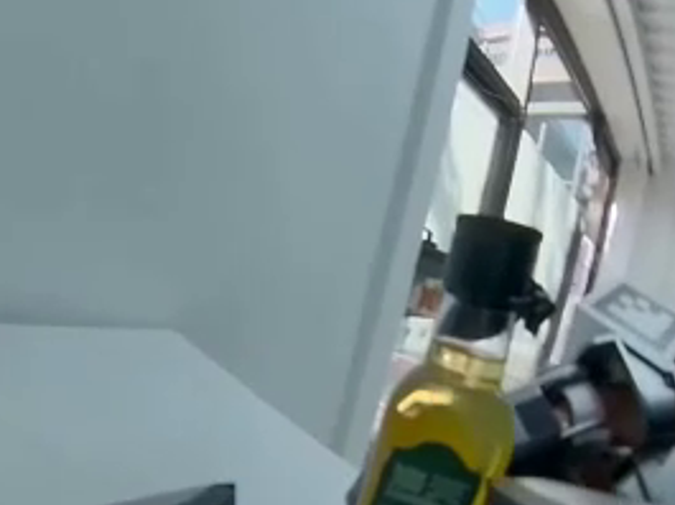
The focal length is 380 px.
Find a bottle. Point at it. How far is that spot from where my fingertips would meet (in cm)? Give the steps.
Where the fingertips would meet: at (370, 474), depth ≈ 11.0 cm
Bottle: at (441, 447), depth ≈ 12.9 cm
Ahead = object depth - fingertip depth = 12.9 - 11.0 = 1.9 cm
Right of the fingertips ≈ 2.7 cm
Down from the fingertips ≈ 0.0 cm
Distance = √(ahead² + right² + down²) = √(1.9² + 2.7² + 0.0²) = 3.3 cm
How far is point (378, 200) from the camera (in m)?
0.788
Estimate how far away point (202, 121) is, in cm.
51.0
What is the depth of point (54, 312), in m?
0.439
